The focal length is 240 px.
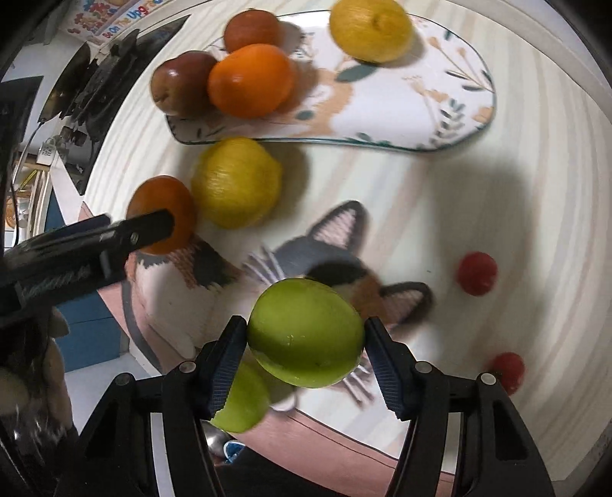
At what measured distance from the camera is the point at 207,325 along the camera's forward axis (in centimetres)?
17.9

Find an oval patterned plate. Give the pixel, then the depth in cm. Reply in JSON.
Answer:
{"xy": [420, 126], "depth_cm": 12.3}

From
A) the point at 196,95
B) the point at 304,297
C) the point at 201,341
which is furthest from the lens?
the point at 201,341

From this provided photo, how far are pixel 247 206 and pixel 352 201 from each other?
0.217 feet

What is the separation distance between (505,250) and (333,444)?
19.4 cm

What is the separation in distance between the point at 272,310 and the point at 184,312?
127mm

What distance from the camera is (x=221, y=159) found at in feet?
0.377

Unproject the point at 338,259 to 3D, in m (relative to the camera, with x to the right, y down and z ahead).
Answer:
(0.021, -0.001, 0.150)

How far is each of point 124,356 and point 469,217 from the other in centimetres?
201.4

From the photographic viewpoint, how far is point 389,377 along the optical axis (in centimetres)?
7.5

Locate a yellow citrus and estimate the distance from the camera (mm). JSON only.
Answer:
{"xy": [237, 181], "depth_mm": 117}

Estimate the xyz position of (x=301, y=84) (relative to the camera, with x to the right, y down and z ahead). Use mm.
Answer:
(-2, -139, 149)

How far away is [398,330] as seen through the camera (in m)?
0.138

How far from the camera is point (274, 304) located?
0.342ft

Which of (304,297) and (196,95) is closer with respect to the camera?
(304,297)

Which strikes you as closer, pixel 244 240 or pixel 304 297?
pixel 304 297

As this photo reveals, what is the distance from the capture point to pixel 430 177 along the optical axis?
13.2 centimetres

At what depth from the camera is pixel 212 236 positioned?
17.7 centimetres

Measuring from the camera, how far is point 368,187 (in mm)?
144

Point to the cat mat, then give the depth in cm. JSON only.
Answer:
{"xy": [179, 290], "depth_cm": 18.8}
